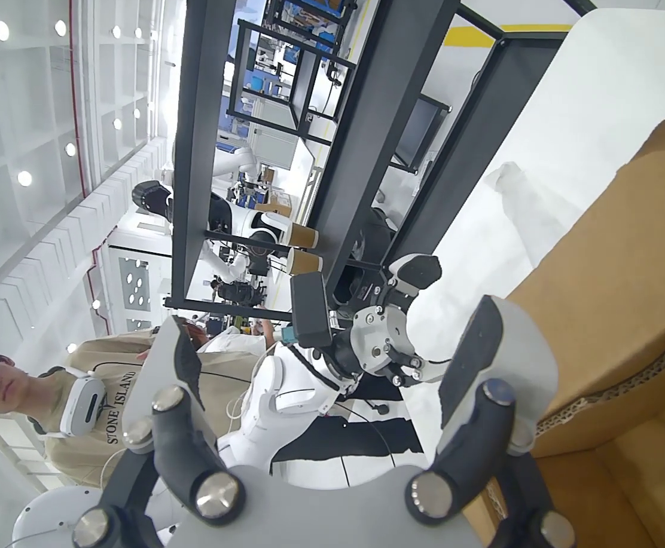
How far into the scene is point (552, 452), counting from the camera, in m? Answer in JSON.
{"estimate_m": 0.206}

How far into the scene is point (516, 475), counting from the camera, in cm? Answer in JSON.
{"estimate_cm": 6.9}

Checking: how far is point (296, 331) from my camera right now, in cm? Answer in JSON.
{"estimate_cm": 24.5}

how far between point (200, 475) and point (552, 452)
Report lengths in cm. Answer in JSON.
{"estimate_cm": 26.7}

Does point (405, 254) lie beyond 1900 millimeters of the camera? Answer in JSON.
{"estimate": false}

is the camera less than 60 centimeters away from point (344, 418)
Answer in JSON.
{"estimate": false}

